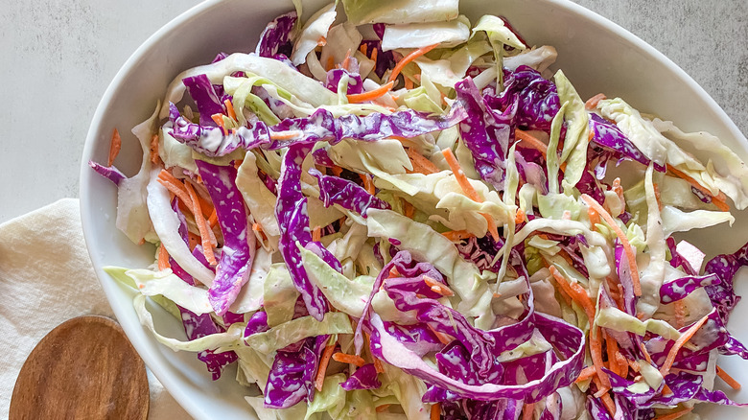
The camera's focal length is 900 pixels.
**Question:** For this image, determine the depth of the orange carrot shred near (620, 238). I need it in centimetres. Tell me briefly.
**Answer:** Close to 36.2 centimetres.

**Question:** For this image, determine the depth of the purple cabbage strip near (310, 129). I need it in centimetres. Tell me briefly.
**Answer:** Close to 35.5 centimetres.

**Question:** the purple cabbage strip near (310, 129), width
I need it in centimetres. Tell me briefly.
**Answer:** Approximately 1.0 centimetres.

